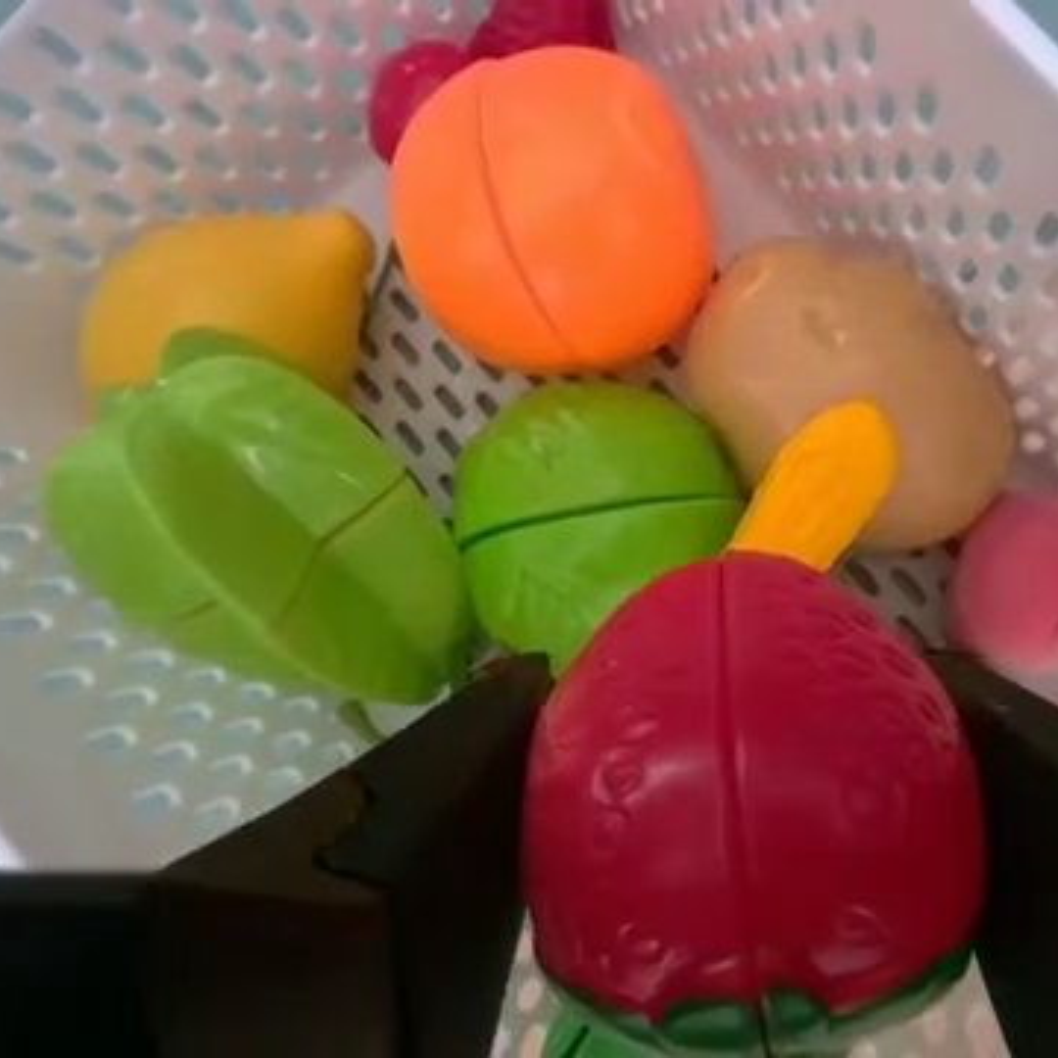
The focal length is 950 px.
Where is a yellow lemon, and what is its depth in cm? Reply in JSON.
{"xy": [230, 289], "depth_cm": 15.6}
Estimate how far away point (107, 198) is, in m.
0.16
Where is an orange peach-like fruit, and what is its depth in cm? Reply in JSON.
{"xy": [553, 204], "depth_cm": 13.8}
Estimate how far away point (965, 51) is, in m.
0.10
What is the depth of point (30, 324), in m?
0.16
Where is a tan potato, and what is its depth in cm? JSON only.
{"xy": [859, 348], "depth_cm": 14.3}
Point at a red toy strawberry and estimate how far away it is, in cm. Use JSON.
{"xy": [747, 780], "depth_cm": 7.4}
